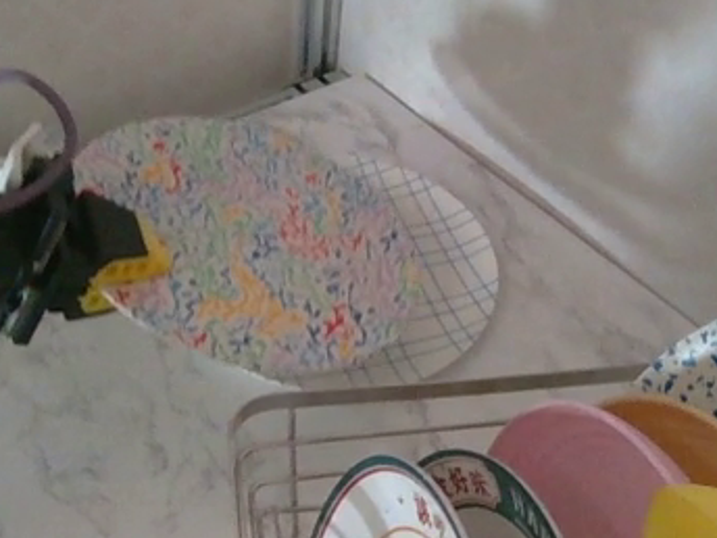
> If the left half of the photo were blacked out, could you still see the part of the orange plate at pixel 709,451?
yes
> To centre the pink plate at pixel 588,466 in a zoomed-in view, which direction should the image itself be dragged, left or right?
left
